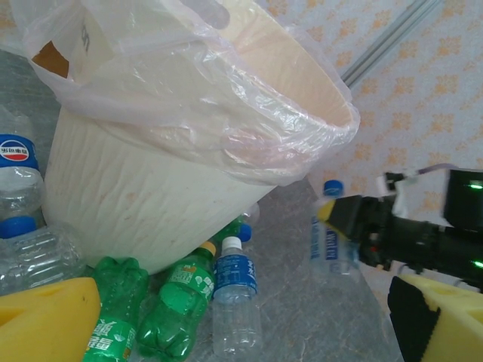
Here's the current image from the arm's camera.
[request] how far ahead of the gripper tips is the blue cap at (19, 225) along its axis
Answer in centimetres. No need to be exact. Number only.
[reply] 18
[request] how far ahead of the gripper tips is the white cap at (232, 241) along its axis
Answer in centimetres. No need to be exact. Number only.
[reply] 30
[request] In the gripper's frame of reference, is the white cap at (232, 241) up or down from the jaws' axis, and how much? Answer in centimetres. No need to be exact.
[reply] 21 down
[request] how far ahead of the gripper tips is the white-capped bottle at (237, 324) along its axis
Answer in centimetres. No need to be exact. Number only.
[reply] 18
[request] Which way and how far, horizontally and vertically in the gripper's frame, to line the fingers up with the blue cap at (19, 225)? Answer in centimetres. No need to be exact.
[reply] 23 to the left / 10 down
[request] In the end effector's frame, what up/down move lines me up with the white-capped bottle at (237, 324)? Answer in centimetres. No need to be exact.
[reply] 25 down
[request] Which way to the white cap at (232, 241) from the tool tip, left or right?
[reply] left
